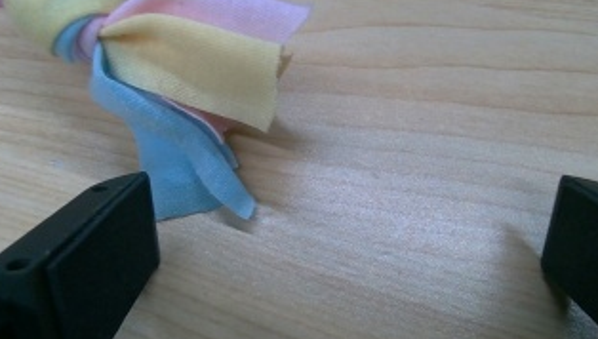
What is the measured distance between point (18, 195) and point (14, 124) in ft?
0.073

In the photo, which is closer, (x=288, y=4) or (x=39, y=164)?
(x=288, y=4)

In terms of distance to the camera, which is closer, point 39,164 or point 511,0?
point 39,164

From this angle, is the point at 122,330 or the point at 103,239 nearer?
the point at 103,239

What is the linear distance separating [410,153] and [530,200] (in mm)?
32

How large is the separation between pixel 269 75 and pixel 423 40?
0.065 metres

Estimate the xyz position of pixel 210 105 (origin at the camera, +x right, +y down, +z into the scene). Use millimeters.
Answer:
(-18, -13, 88)

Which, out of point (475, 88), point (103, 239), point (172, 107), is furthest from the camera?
point (475, 88)

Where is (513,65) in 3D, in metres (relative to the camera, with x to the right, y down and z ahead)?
(0.063, -0.030, 0.119)

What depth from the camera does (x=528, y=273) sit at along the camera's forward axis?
0.093 meters

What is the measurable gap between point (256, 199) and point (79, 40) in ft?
0.166

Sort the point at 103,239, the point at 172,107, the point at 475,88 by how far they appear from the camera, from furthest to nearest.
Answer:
the point at 475,88 > the point at 172,107 > the point at 103,239

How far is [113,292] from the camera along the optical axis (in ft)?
0.237

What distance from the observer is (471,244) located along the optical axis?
0.096 meters

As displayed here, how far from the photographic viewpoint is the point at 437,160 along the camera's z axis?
0.348 feet

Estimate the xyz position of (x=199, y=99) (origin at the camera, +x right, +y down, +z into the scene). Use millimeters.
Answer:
(-21, -15, 88)

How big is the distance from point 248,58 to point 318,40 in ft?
0.165

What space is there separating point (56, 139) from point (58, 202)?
1.9 cm

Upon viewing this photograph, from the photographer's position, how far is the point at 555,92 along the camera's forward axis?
11.4 cm

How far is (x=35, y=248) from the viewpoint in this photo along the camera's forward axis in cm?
6.1

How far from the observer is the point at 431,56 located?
0.122 m

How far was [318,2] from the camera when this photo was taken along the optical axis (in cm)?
13.3

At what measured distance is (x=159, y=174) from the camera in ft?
0.331
